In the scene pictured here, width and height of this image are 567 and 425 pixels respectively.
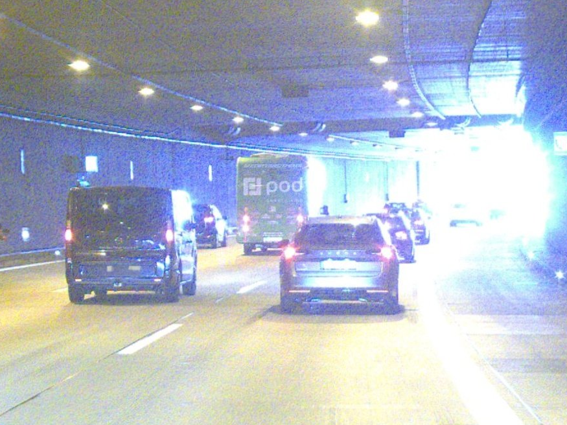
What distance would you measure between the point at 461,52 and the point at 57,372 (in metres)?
32.9

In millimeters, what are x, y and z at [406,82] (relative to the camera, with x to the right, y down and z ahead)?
(3405, -3574, 61368)

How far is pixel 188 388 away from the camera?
63.1 feet

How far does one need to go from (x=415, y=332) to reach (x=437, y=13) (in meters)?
14.9

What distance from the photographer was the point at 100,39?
45164 mm

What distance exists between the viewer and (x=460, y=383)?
19.9 meters

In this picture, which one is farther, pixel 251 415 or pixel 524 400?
pixel 524 400

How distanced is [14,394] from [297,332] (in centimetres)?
1007

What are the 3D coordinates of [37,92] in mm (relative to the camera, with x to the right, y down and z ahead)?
(-6949, -3380, 63088)

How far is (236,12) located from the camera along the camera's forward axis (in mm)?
40283

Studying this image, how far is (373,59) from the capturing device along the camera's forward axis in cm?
5367

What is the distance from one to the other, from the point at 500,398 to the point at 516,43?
107ft

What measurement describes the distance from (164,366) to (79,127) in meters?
52.1

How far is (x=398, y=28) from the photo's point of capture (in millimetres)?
44580

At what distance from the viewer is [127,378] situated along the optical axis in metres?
20.2

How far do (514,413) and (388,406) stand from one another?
1.05 meters

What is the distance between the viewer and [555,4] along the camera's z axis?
133ft

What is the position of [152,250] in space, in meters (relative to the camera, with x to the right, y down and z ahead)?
(-2.11, 0.61, 35.75)

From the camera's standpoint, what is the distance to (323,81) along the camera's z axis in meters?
63.7
